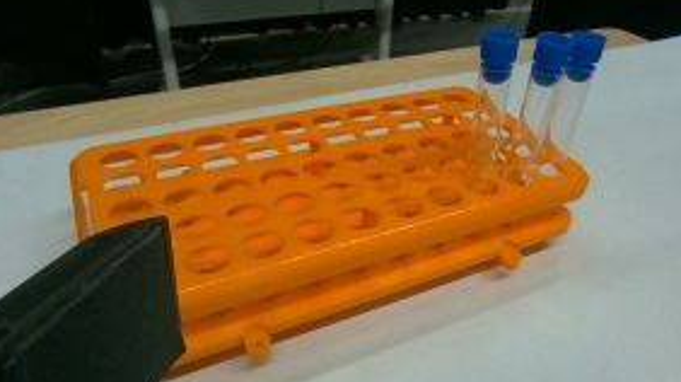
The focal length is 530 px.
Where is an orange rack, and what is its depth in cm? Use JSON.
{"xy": [329, 211], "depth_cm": 23.8}
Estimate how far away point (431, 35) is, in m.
2.39
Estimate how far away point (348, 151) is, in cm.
28.1
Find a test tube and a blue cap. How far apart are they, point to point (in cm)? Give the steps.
Test tube: pixel (498, 42), depth ≈ 21.8 cm
Blue cap: pixel (551, 49), depth ≈ 22.4 cm
Gap in the image plane ≈ 2.4 cm
Depth gap = 22.4 - 21.8 = 0.6 cm
Distance = √(gap in the image plane² + depth gap²) = √(2.4² + 0.6²) = 2.5 cm
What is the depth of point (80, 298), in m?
0.06
